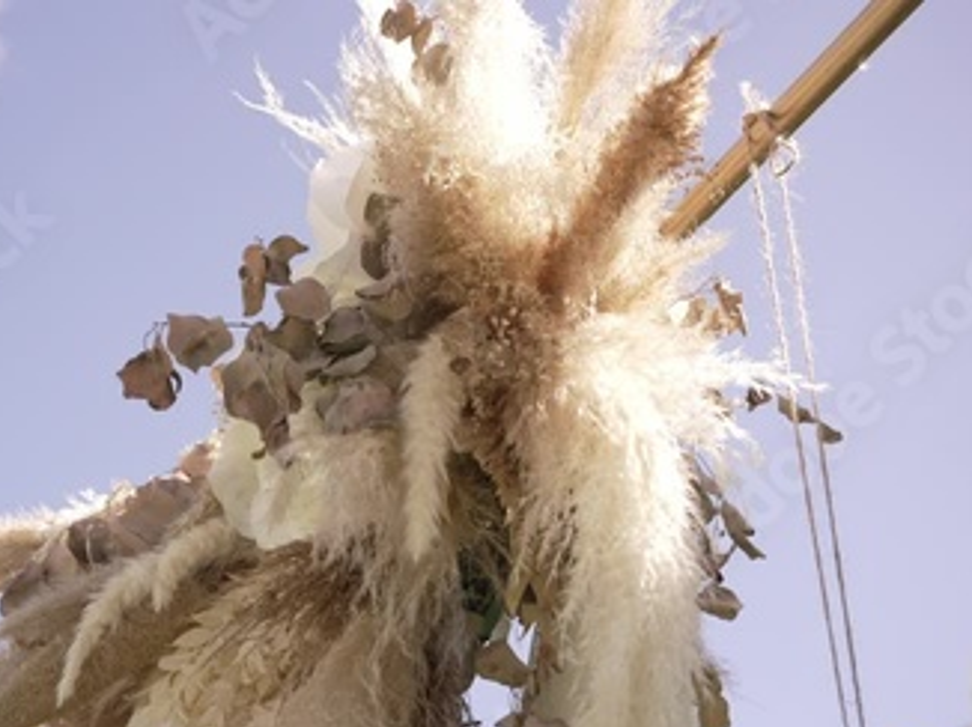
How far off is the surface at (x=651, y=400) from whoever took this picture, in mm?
approximately 1974 mm
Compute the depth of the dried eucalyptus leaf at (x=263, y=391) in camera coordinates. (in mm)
approximately 2101 mm
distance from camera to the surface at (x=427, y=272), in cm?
approximately 209.5 cm
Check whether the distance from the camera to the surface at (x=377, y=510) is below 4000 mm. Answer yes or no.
yes
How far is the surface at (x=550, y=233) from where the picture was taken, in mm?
approximately 2056 mm
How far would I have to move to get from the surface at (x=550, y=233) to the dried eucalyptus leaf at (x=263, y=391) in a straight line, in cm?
approximately 23.8 cm
